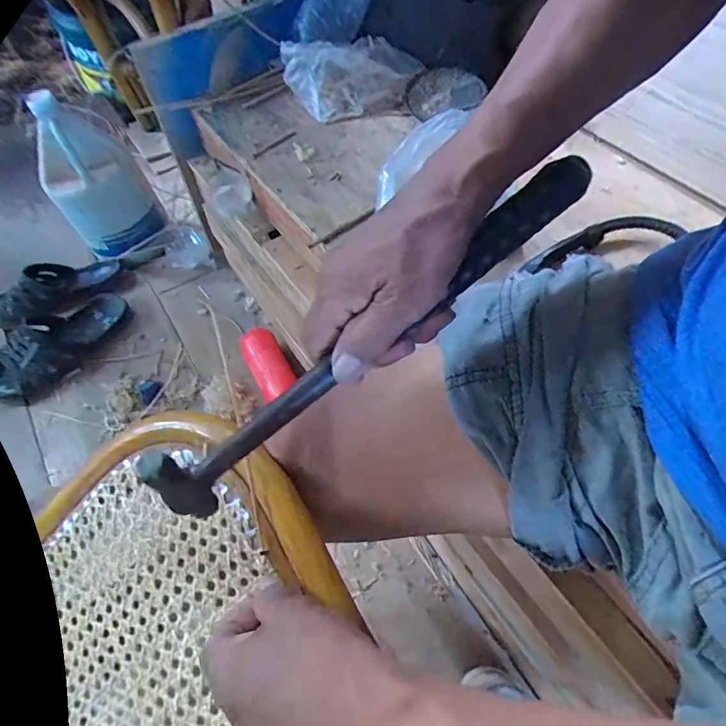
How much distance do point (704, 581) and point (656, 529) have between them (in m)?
0.039

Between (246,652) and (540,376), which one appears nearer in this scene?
(246,652)

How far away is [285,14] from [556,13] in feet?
1.628

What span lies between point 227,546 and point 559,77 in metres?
0.337

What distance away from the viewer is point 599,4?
251mm

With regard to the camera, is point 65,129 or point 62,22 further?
point 62,22

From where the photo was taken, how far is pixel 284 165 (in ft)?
1.958

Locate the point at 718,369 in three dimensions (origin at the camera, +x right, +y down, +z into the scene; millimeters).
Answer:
(162, 3, 230)

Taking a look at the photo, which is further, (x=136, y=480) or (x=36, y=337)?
(x=36, y=337)

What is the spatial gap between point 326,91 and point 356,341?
513 mm

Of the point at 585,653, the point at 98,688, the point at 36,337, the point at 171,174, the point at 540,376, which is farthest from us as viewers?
the point at 171,174

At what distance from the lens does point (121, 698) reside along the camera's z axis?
346 millimetres

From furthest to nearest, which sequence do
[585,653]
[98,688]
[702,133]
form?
[702,133], [585,653], [98,688]

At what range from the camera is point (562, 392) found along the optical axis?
0.297 metres

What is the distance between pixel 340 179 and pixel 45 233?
849mm

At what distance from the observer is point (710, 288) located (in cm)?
25.0

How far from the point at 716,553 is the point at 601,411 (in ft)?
0.280

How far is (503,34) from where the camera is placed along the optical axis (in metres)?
0.657

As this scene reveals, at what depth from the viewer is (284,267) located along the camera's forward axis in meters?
0.615

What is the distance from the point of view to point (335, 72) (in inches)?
25.77

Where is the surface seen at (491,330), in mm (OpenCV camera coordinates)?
(85, -21, 333)

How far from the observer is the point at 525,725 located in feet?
0.610

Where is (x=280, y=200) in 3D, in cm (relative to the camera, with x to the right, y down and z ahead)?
(-9.5, -18.6, 57.8)
